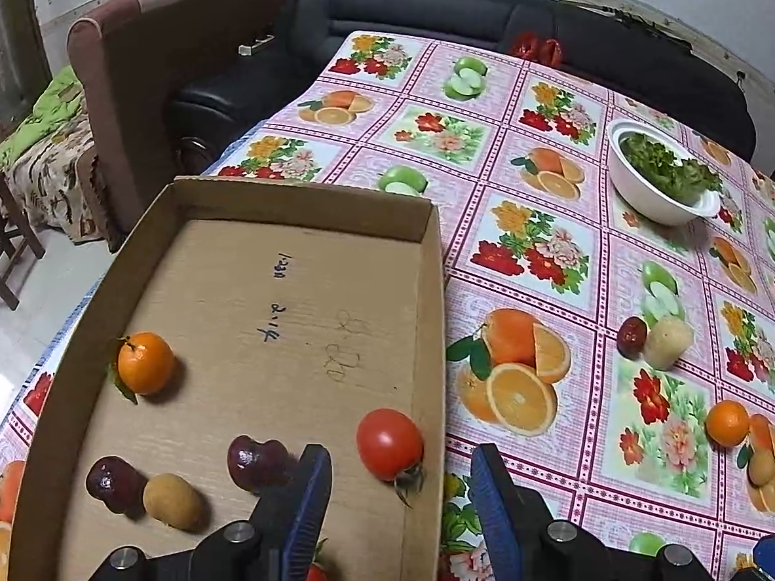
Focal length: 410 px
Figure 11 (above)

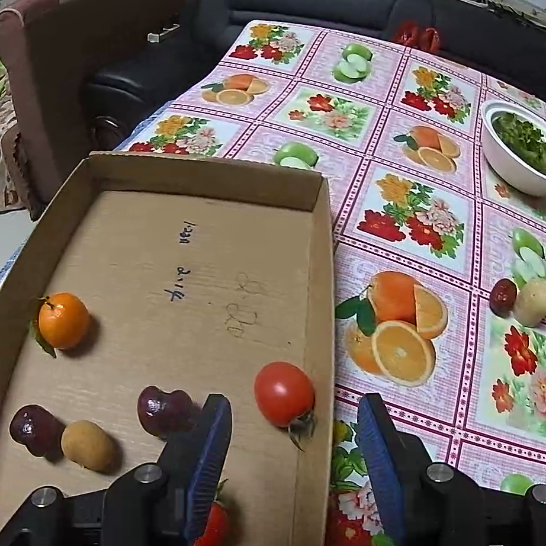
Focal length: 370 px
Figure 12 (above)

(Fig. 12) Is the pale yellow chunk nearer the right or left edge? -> right
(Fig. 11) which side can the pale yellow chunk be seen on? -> right
